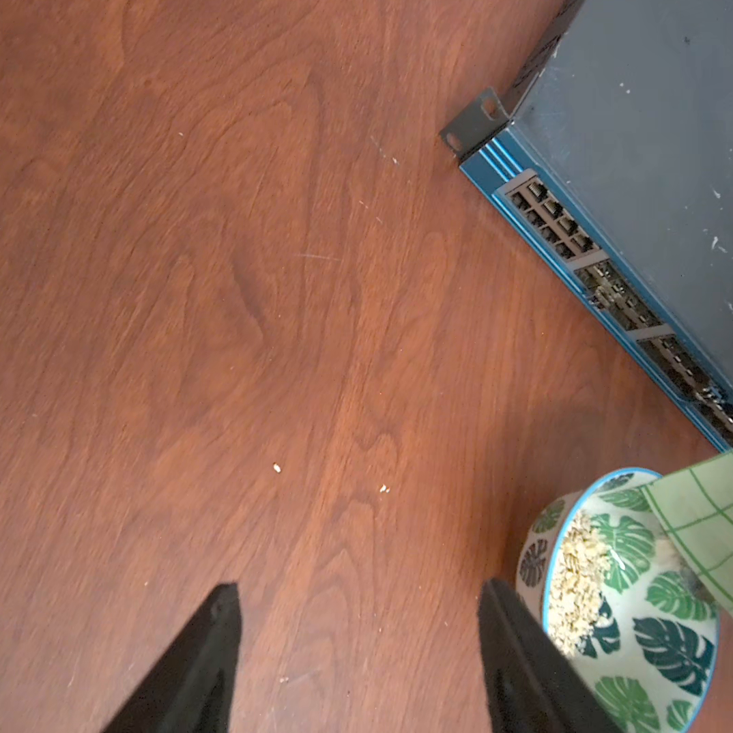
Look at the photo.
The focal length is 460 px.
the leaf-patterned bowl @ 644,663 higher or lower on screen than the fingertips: lower
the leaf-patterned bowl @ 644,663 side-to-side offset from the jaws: right by 14.7 centimetres
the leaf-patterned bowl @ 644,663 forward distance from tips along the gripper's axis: 8.0 centimetres
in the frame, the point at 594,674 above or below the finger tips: below
